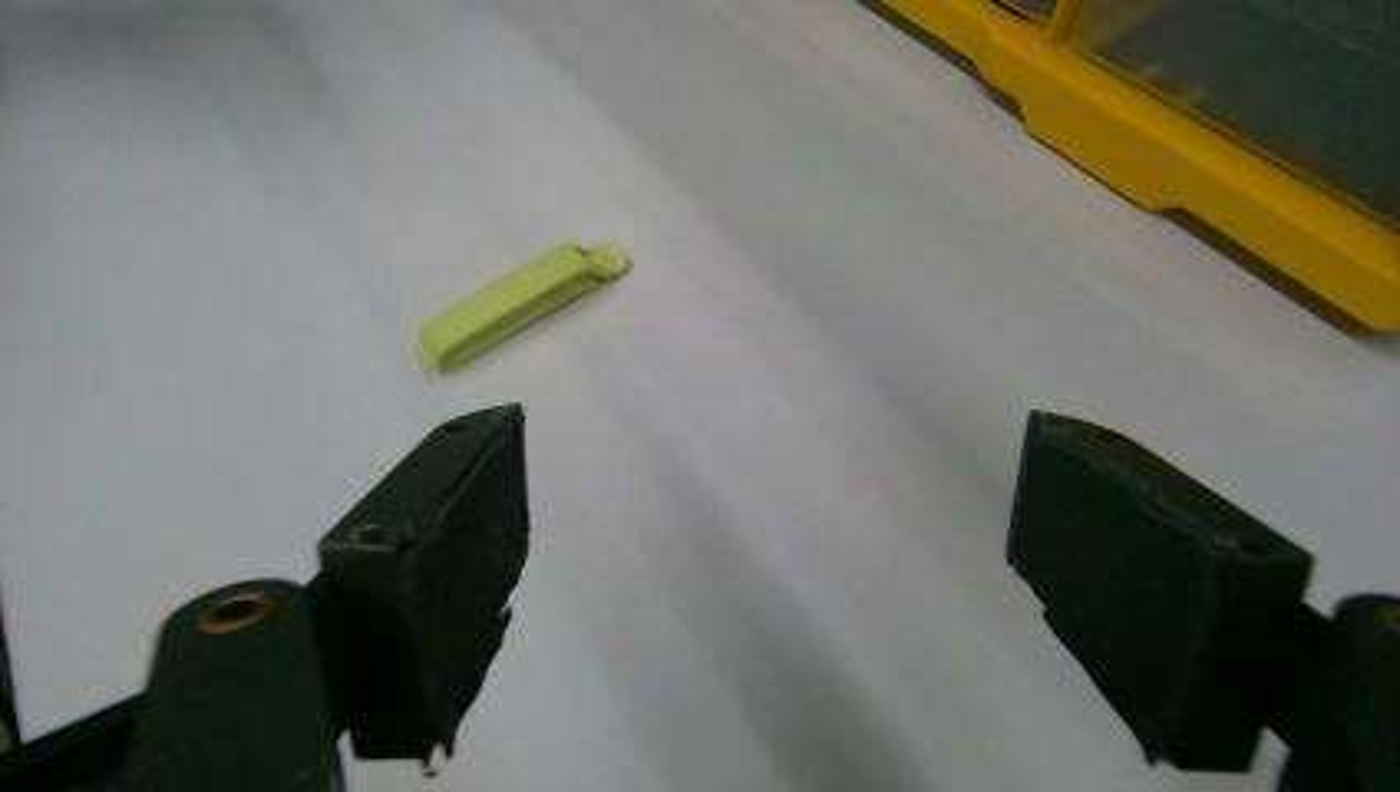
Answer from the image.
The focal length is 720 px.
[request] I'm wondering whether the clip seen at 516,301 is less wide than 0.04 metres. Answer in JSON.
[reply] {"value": true}
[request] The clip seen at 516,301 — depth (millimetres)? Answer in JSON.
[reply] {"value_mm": 209}
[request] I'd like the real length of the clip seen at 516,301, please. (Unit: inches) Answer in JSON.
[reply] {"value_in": 2.7}
